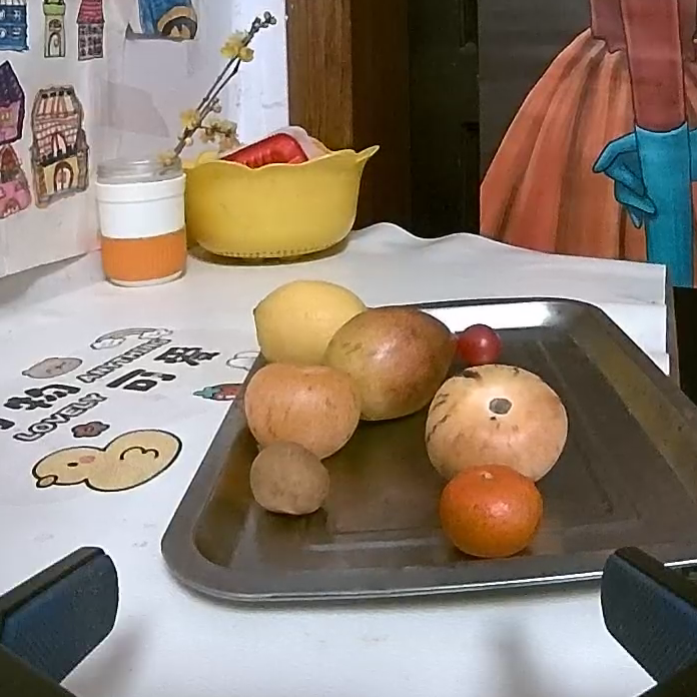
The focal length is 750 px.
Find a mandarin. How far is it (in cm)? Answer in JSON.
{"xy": [491, 509], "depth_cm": 22.9}
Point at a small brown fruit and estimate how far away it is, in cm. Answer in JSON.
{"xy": [287, 477], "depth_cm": 27.0}
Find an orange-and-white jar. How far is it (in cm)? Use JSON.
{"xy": [141, 229], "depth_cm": 63.0}
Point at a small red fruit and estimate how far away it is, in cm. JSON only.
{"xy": [478, 343], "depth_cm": 40.4}
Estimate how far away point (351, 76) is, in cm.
81.1
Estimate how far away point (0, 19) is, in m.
0.494
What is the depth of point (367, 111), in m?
0.861
